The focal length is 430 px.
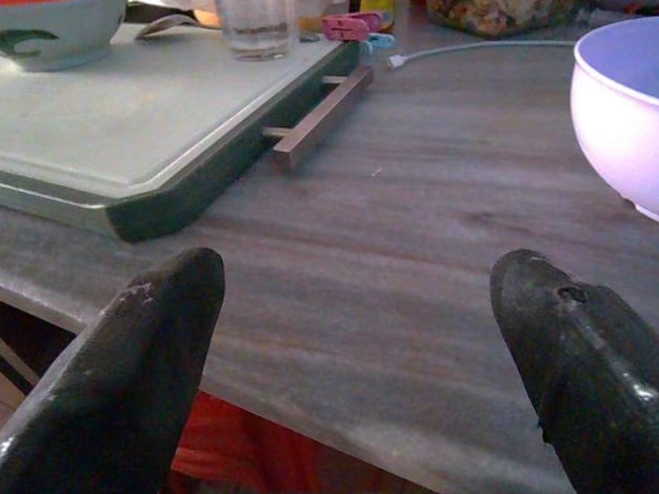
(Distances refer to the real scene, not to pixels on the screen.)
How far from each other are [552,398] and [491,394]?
0.063m

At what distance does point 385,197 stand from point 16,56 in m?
0.317

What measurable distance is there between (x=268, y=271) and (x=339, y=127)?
136 millimetres

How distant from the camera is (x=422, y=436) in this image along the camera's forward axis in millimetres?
125

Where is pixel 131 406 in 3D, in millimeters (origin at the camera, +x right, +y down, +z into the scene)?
(-28, 22, 60)

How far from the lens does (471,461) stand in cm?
11.9

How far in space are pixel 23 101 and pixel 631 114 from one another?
0.358m

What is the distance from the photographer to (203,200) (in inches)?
8.41

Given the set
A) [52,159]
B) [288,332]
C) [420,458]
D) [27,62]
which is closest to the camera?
[420,458]

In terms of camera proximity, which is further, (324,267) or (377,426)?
(324,267)

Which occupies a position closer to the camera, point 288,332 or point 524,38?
point 288,332

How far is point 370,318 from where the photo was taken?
15.8 centimetres

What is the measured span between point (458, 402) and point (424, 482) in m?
0.025

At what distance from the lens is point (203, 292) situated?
0.091 metres

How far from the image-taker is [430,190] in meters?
0.217

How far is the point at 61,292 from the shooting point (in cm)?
17.9

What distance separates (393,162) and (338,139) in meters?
0.044

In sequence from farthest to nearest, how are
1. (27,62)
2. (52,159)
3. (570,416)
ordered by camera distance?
1. (27,62)
2. (52,159)
3. (570,416)

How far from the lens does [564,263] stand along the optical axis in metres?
0.172

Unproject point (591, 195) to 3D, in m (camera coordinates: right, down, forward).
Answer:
(0.126, -0.025, 0.205)

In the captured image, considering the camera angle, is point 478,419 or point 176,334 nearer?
point 176,334

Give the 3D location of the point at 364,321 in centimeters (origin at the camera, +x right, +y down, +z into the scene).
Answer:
(1.3, 2.7, 15.7)

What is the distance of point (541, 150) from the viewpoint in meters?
0.240
